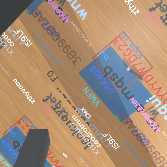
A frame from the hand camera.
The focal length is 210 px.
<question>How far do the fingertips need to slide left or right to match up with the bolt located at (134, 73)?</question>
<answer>right by 6.0 cm</answer>
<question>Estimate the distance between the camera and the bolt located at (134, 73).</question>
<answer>37.0 cm</answer>
